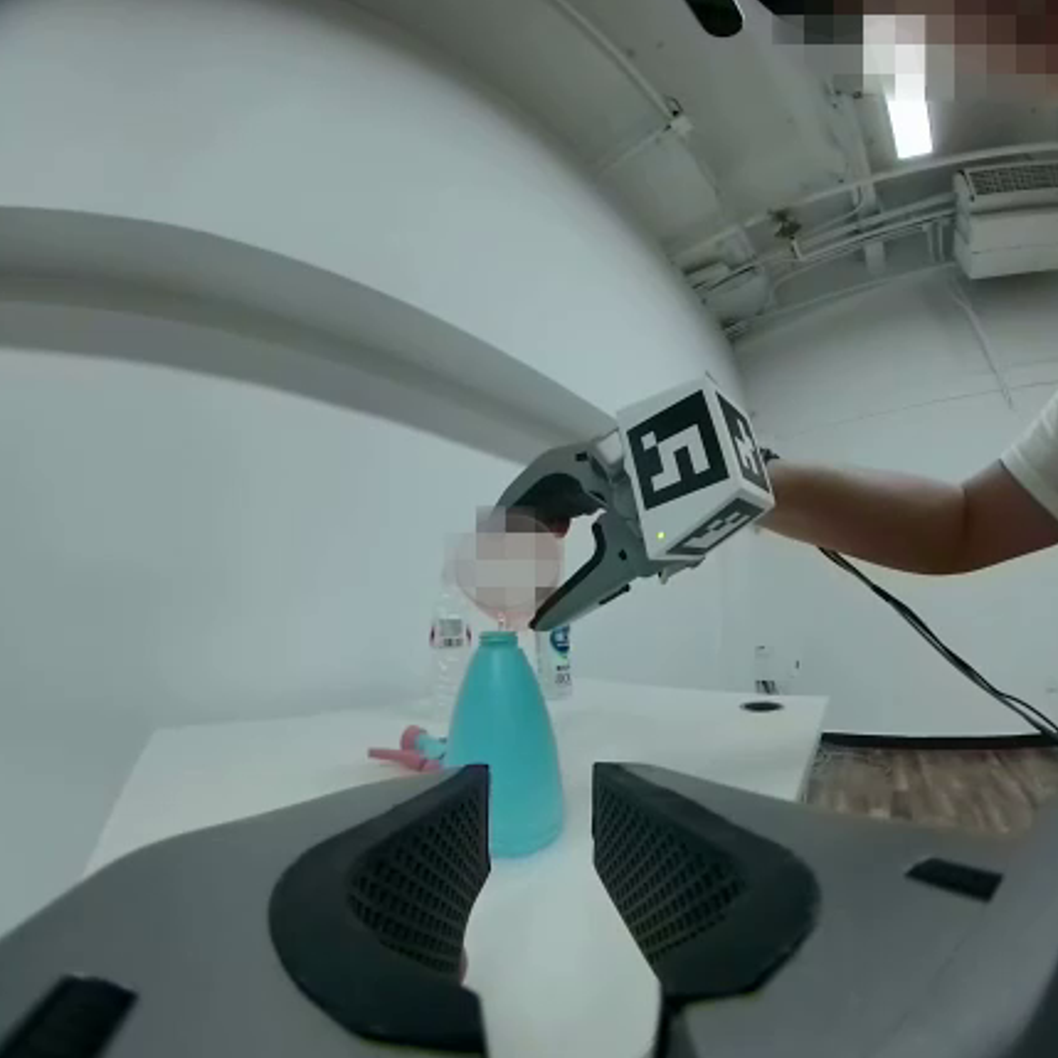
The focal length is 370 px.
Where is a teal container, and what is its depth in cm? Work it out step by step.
Location: (501, 728)
Edges: (444, 757), (550, 733)
Size in pixels = √((550 − 444)² + (757 − 733)²) = 109 px
True size ≈ 6.8 cm
Distance = focal length × true size / size in pixels = 370 × 6.8 / 109 = 23.1 cm
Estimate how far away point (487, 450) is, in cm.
85.6
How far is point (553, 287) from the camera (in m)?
0.877
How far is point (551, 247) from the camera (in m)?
0.896
